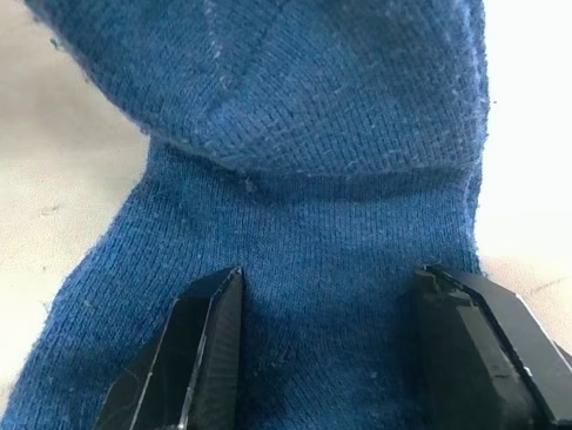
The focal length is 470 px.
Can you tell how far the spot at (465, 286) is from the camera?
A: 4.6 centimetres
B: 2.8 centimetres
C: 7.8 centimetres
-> C
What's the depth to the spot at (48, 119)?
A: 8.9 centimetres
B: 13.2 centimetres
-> B
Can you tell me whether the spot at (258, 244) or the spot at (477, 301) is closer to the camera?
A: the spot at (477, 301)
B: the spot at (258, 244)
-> A
